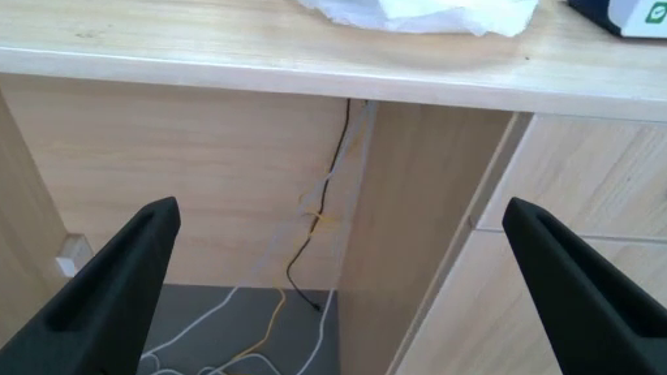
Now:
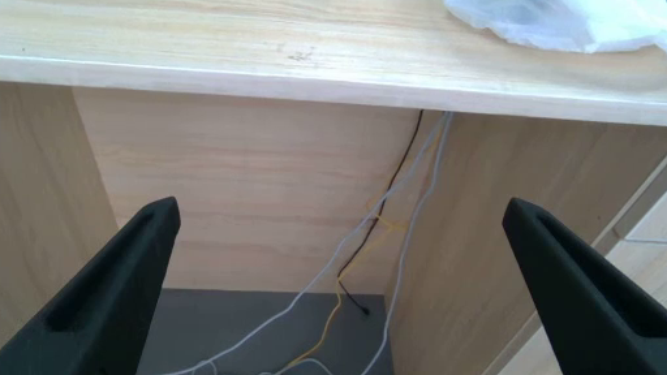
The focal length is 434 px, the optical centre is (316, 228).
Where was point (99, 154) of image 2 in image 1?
[31, 145]
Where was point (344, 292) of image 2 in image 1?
[293, 287]
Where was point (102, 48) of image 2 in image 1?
out of view
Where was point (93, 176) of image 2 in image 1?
[25, 167]
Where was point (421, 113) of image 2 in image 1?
[348, 103]
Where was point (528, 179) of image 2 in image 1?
[419, 168]
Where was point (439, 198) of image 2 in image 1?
[369, 191]
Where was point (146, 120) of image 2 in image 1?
[73, 111]
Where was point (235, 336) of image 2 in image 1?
[181, 330]
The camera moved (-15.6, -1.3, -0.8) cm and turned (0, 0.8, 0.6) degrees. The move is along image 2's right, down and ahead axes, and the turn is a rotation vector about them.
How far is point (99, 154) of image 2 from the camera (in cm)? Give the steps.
Match in image 1: (31, 145)
Lens distortion: small
Without the rotation = (31, 145) rotated by (0, -0.8, -0.6) degrees = (21, 147)
Shift in x = 21 - 99 = -78 px
Pixels from centre = 21 - 316 = -295 px
Depth = (focal length * move right - pixels from centre * move ahead) / shift = (434 * (-15.6) - (-295) * (-0.8)) / (-78) = (-6770.4 - 236) / (-78) = -7006.4 / (-78) = 89.8 cm
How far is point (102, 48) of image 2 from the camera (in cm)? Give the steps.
Match in image 1: out of view, so can't triangulate
Estimated depth ≈ 29.3 cm
